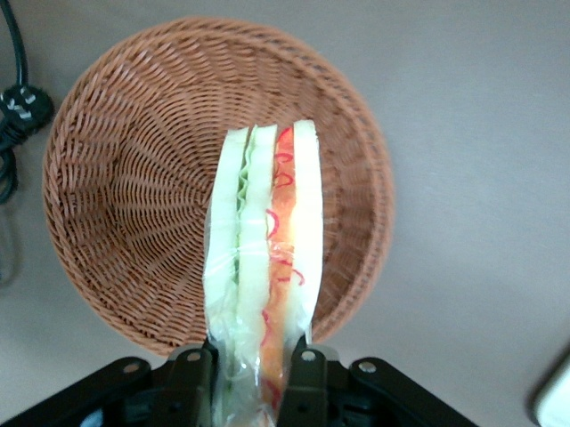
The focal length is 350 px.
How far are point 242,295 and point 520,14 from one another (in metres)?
0.332

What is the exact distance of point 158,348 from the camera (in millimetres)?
314

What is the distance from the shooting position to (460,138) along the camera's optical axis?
12.32 inches

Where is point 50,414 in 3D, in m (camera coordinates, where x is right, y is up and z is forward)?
(-0.061, -0.051, 0.089)

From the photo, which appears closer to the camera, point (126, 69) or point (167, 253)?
point (126, 69)

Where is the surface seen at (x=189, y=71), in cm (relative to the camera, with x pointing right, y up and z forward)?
(-8.3, 12.5, 29.2)

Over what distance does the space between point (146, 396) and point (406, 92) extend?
0.990ft

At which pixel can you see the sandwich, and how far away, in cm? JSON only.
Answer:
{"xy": [264, 250], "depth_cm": 14.3}

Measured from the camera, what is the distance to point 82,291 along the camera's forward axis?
0.307 metres

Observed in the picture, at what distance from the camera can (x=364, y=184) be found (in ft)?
0.921

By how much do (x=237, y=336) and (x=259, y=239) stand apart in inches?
1.57

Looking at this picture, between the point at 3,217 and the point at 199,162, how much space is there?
0.224 m

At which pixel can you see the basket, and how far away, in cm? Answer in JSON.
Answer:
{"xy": [134, 196], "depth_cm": 32.5}

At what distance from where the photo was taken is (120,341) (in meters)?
0.380

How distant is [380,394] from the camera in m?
0.096

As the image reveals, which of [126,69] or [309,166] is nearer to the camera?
[309,166]

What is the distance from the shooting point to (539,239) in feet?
1.082

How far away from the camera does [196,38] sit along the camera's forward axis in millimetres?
259

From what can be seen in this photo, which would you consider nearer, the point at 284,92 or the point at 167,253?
the point at 284,92
